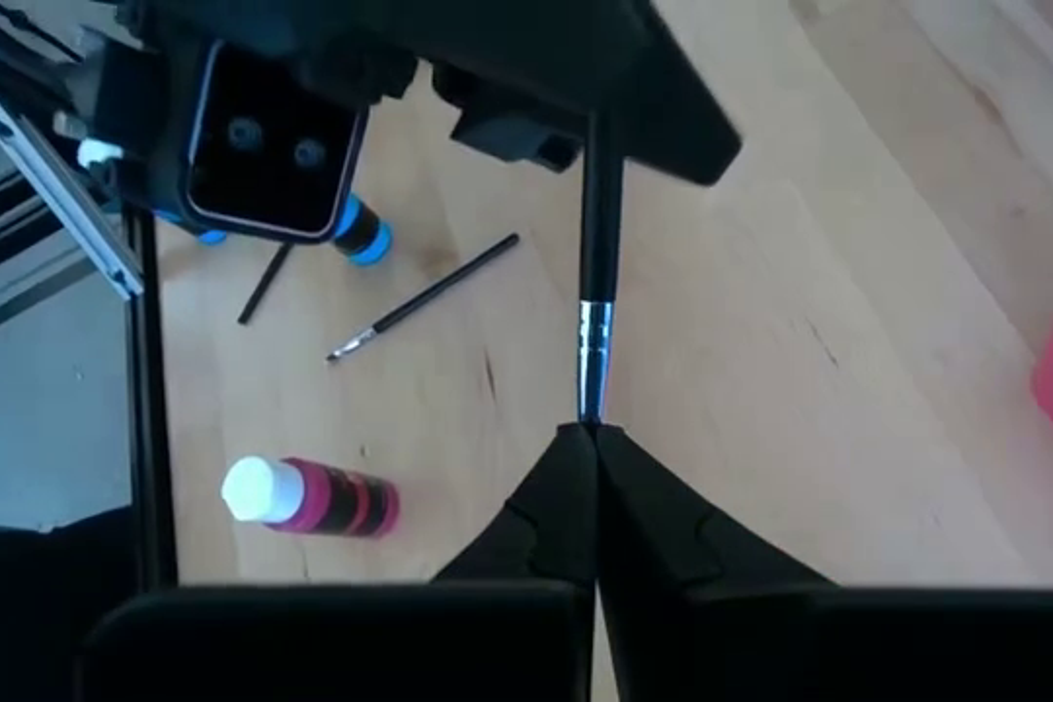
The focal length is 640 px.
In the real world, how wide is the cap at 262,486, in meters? 0.033 m
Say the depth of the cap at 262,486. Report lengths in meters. 0.266 m
